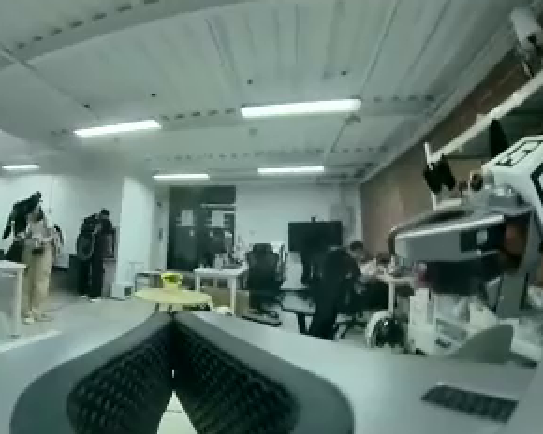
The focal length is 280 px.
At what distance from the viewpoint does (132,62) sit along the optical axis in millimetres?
2294

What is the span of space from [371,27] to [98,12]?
90.07 inches

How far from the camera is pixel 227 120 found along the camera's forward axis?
12.007 feet

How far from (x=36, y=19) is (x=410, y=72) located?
3.719 metres

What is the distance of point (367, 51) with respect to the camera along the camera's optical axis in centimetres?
254.5

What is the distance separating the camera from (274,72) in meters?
2.804

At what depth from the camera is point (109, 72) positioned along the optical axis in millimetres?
2368

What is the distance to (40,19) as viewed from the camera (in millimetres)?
1420

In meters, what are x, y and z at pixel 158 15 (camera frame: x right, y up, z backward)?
(-0.715, 1.456, -1.607)

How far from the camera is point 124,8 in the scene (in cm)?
159.7

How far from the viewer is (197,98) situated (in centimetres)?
317.8

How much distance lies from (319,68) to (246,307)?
9.972 feet

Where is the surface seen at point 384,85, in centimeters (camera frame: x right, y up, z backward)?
(138.8, 145.5, -320.0)

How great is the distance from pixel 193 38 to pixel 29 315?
3624 millimetres

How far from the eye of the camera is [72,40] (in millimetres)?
1617

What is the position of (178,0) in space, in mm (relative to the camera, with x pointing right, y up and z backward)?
(-552, 1551, -1602)
